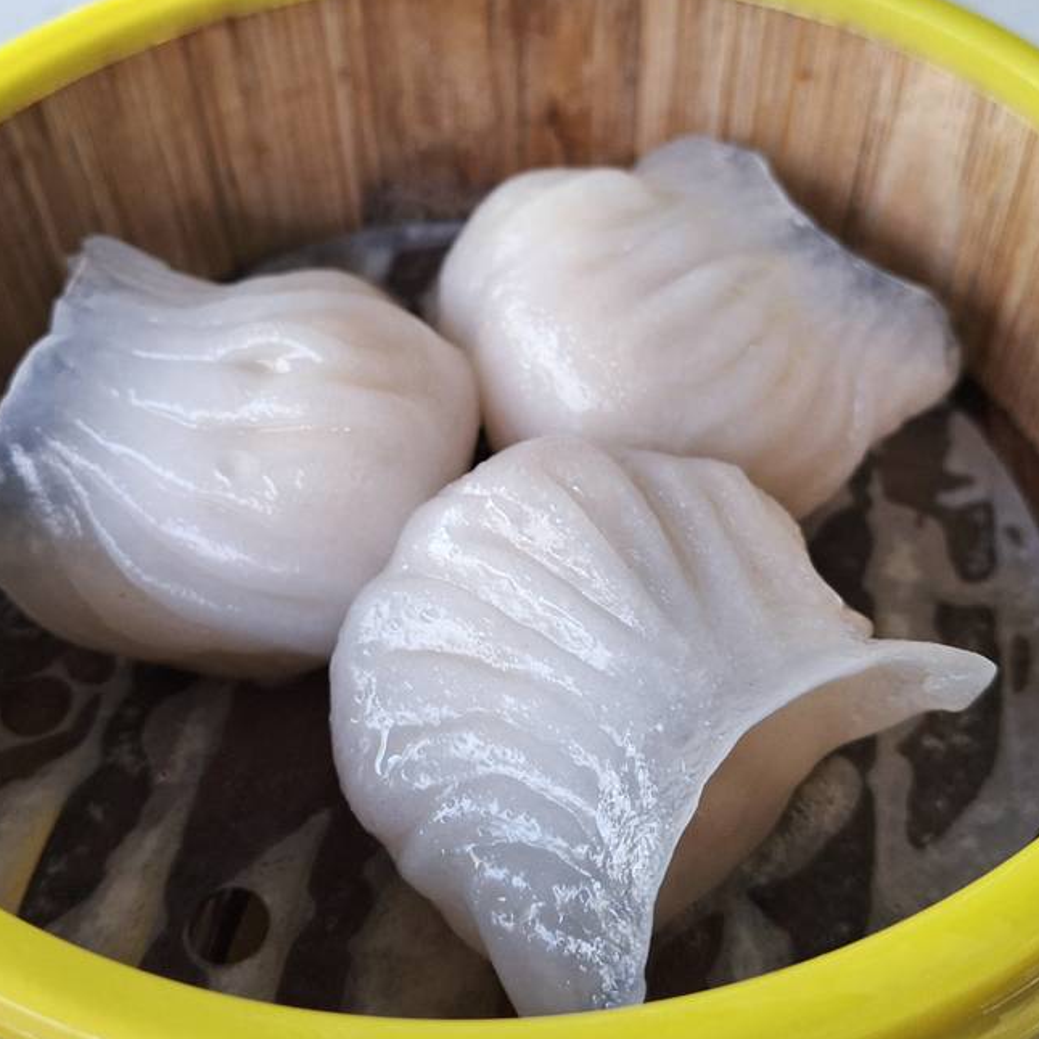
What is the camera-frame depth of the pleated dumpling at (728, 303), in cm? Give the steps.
Edges: (441, 263), (957, 381)
Physical size parallel to the image plane: about 7.0 cm
Size in the image = sqrt((957 - 441)^2 + (381 - 263)^2) = 529 px
Focal length: about 1160 px
Depth = focal length * physical size / size in the image = 1160 * 7.0 / 529 = 15.3 cm
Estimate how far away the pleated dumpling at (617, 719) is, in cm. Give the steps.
Edges: (399, 874), (793, 518)
Physical size parallel to the image plane: about 5.5 cm
Size in the image = sqrt((793 - 399)^2 + (874 - 518)^2) = 531 px
Depth = focal length * physical size / size in the image = 1160 * 5.5 / 531 = 12.0 cm
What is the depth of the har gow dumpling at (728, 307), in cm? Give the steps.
Edges: (443, 261), (957, 380)
Physical size parallel to the image plane: about 7.0 cm
Size in the image = sqrt((957 - 443)^2 + (380 - 261)^2) = 528 px
Depth = focal length * physical size / size in the image = 1160 * 7.0 / 528 = 15.4 cm
